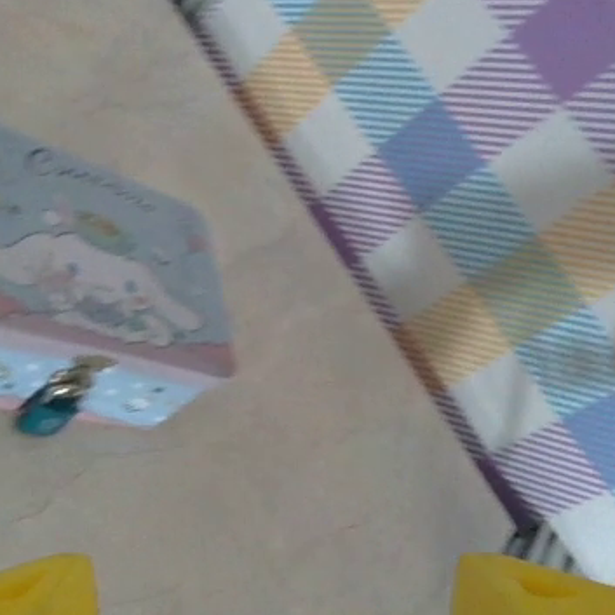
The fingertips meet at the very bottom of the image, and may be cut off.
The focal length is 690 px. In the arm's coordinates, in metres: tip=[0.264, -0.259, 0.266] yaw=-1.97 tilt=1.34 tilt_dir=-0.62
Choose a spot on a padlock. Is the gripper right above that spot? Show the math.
Padlock: pixel (47, 408)
Going straight down, the gripper lands: below the image
Gap right in the image ≈ 0.036 m
Gap up in the image ≈ 0.184 m
Image right, in the arm's axes = (cos(yaw), sin(yaw)) = (cos(-1.97), sin(-1.97)) = (-0.389, -0.921)
Image up, in the arm's axes = (-sin(yaw), cos(yaw)) = (0.921, -0.389)
Move = gap right × image right + gap up × image up = 0.036 × (-0.389, -0.921) + 0.184 × (0.921, -0.389) = (0.155, -0.105) m
New position = tip + move = (0.264, -0.259) + (0.155, -0.105) = (0.419, -0.364) m
Distance to move = √(0.155² + (-0.105)²) = 0.187 m
Lined up (within 0.02 m)? 0.187 ≥ 0.02, so no
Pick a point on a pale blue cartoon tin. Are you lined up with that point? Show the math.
Pale blue cartoon tin: pixel (44, 269)
Going straight down, the gripper lands: below the image
Gap right in the image ≈ -0.002 m
Gap up in the image ≈ 0.218 m
Image right, in the arm's axes = (cos(yaw), sin(yaw)) = (cos(-1.97), sin(-1.97)) = (-0.389, -0.921)
Image up, in the arm's axes = (-sin(yaw), cos(yaw)) = (0.921, -0.389)
Move = gap right × image right + gap up × image up = -0.002 × (-0.389, -0.921) + 0.218 × (0.921, -0.389) = (0.202, -0.083) m
New position = tip + move = (0.264, -0.259) + (0.202, -0.083) = (0.466, -0.342) m
Distance to move = √(0.202² + (-0.083)²) = 0.218 m
Lined up (within 0.02 m)? 0.218 ≥ 0.02, so no
